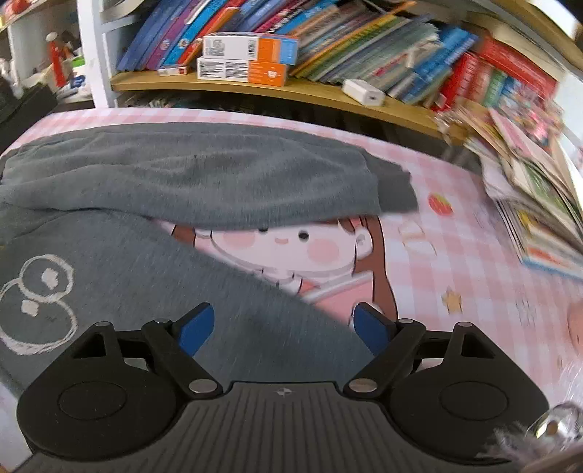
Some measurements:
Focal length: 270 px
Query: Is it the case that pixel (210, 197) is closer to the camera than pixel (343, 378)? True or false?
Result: False.
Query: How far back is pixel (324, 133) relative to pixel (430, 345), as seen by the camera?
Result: Approximately 28.5cm.
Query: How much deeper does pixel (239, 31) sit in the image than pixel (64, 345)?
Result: Approximately 19.8cm.
